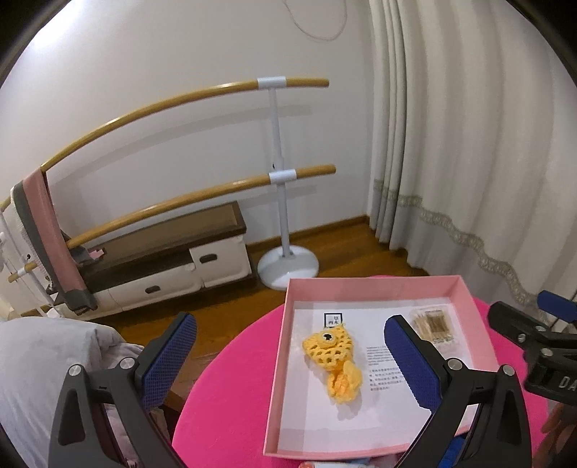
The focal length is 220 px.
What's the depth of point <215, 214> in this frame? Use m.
Point <215, 214> sits about 1.265 meters away.
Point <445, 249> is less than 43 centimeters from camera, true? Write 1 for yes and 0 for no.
0
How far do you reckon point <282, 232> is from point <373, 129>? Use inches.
36.8 inches
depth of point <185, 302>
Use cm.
About 134.6 centimeters.
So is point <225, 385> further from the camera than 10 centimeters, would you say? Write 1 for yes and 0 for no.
1
